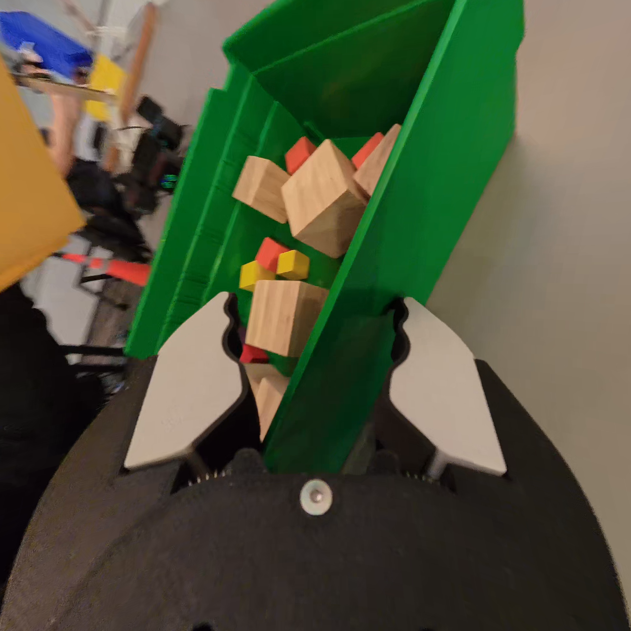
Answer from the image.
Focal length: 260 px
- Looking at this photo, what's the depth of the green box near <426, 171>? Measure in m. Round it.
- 0.10 m, roughly.
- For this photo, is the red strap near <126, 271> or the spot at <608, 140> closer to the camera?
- The spot at <608, 140> is the nearer one.
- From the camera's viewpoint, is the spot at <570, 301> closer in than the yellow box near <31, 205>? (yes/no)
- Yes
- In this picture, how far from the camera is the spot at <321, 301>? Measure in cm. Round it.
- Roughly 19 cm from the viewpoint.
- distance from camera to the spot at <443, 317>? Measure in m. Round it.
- Close to 0.16 m.
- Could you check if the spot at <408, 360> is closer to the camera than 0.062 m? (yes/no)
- No
